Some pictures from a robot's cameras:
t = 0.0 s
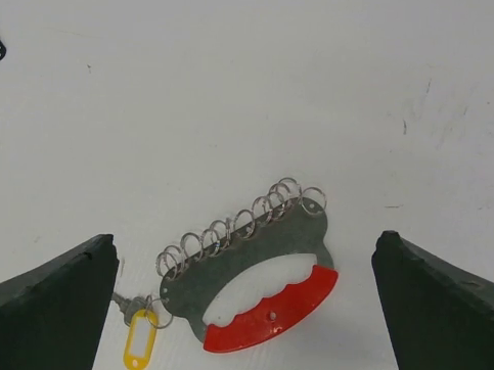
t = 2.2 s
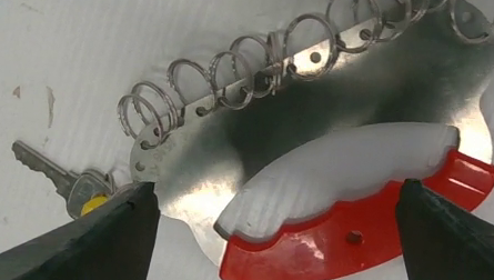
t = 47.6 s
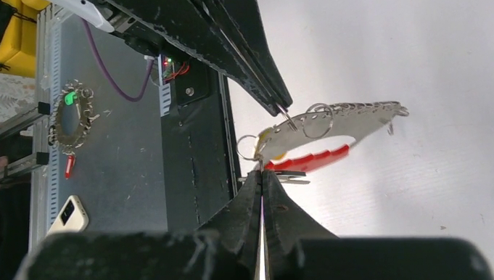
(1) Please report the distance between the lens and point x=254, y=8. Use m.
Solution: 0.130 m.
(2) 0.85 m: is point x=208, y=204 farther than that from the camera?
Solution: No.
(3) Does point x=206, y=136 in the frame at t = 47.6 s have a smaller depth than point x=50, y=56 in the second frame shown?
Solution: No.
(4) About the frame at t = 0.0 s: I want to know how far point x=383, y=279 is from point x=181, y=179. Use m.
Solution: 0.276 m.
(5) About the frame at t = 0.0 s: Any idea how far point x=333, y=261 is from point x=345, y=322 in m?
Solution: 0.046 m.
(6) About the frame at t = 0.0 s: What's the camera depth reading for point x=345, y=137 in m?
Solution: 0.369 m.
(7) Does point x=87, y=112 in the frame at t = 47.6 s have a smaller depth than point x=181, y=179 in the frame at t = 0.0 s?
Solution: No.
